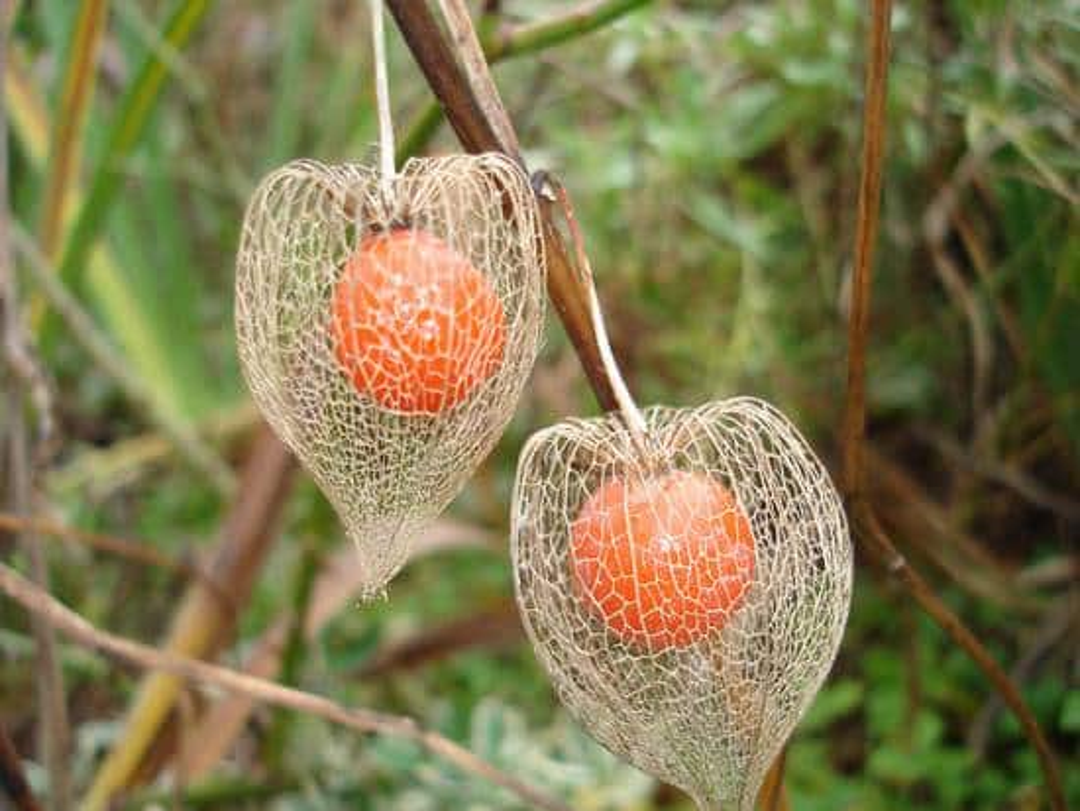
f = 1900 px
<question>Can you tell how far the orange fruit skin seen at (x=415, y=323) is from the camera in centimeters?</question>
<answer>19.9</answer>
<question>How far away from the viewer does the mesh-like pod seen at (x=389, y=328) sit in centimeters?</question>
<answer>19.9</answer>
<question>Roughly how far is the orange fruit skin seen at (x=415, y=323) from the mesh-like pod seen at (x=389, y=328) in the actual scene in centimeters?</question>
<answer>0.3</answer>
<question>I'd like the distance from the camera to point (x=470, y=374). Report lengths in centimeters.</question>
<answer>20.2</answer>
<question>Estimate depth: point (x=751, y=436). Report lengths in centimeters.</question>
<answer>21.5</answer>
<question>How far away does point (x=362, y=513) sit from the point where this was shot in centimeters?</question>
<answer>21.0</answer>
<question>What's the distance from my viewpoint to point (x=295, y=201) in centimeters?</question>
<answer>22.0</answer>
